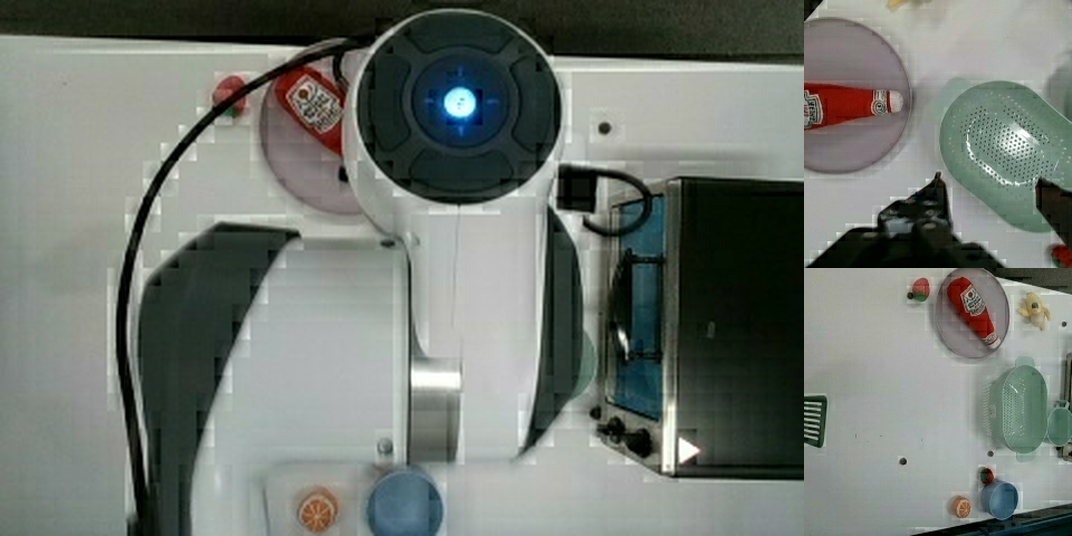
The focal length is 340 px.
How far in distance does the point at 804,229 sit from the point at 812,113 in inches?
7.76

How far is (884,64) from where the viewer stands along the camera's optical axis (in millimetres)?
567

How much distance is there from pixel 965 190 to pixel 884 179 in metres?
0.135

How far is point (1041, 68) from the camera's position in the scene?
58.7 centimetres

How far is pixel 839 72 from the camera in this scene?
562mm

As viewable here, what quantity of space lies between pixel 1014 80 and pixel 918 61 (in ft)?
0.543

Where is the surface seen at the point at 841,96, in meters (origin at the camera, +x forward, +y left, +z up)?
(0.511, 0.145, 0.056)

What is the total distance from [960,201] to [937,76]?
21.3 centimetres

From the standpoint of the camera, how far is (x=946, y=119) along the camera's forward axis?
539mm

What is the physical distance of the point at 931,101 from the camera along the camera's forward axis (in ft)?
1.891

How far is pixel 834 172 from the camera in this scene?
1.833 feet

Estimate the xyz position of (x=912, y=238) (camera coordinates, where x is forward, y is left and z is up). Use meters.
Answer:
(0.107, 0.008, -0.032)

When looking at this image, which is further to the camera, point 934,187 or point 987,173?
point 987,173

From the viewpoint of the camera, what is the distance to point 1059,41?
0.588 m

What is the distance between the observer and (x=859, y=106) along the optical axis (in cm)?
51.1

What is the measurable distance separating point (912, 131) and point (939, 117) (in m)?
0.050

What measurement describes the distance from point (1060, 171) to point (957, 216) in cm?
17.9

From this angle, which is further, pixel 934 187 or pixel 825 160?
pixel 825 160

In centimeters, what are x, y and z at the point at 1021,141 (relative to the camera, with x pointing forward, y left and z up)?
(55.3, -13.2, -1.1)

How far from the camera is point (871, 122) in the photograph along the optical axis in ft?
1.850

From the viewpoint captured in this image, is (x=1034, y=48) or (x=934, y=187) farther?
(x=1034, y=48)
